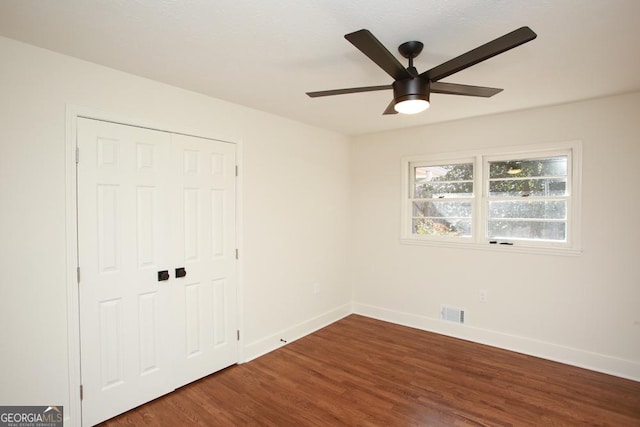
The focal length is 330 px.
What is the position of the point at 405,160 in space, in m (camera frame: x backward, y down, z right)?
(-4.18, -0.68, 1.09)

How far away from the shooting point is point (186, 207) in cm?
276

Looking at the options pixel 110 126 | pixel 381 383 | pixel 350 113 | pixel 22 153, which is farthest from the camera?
pixel 350 113

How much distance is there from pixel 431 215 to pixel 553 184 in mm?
1287

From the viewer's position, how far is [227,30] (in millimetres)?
1843

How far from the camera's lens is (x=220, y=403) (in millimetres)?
2518

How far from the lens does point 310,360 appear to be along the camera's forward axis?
3.23m

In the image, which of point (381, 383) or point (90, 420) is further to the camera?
point (381, 383)

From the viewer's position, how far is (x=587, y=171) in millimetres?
3088

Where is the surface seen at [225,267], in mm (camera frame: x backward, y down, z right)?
(-3064, 505, -884)

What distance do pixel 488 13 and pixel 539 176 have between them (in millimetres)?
2323

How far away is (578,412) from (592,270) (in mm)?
1321

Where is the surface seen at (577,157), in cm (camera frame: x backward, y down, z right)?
(-312, -53, 246)

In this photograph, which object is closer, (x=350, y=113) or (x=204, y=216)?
(x=204, y=216)

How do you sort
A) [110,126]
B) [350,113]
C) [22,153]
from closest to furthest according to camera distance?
[22,153] → [110,126] → [350,113]

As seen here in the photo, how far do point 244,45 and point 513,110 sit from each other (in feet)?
9.24

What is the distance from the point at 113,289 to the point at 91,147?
3.31ft

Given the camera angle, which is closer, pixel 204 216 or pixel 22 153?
pixel 22 153

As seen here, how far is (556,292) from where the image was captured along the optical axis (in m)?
3.24

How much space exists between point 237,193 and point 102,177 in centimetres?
112

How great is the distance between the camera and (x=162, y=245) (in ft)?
8.60

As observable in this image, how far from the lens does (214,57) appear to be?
7.15ft

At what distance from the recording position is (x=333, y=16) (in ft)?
5.57
